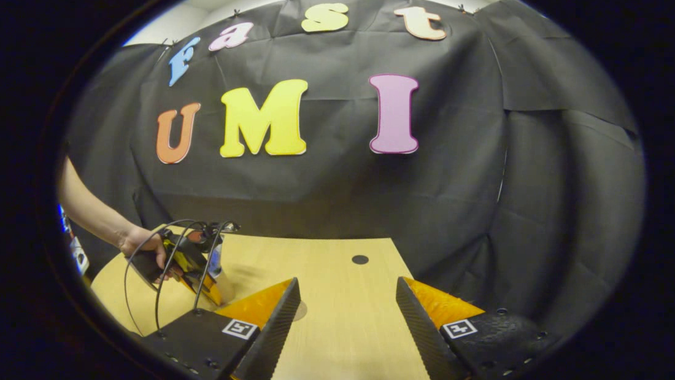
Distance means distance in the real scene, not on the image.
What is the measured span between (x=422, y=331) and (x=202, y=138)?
0.868 metres

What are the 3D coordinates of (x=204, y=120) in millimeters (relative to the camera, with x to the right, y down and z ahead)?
(-545, -321, 614)

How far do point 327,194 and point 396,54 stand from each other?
643mm

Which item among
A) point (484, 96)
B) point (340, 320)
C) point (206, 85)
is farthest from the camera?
point (206, 85)

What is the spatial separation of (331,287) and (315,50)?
0.893m

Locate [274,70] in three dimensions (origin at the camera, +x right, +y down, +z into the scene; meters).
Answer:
(-0.246, -0.509, 0.584)

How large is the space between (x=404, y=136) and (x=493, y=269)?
26.05 inches

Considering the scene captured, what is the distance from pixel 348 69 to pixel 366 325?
0.842 meters

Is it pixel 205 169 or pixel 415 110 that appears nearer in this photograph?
pixel 415 110

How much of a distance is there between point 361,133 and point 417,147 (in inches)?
7.61

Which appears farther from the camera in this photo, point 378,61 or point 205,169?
point 205,169

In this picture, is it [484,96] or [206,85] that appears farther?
[206,85]

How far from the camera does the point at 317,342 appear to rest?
0.859ft

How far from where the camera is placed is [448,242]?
0.647m

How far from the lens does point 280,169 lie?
648mm

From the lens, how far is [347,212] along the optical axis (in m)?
0.670

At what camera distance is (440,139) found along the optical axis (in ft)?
1.902

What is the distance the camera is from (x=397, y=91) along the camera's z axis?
21.72 inches

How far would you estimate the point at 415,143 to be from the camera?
0.586 meters

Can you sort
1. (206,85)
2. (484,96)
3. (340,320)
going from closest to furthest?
(340,320) < (484,96) < (206,85)

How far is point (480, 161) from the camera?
1.847 feet

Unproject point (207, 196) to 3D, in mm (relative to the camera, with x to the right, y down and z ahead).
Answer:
(-516, 26, 650)

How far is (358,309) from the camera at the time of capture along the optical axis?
1.169ft
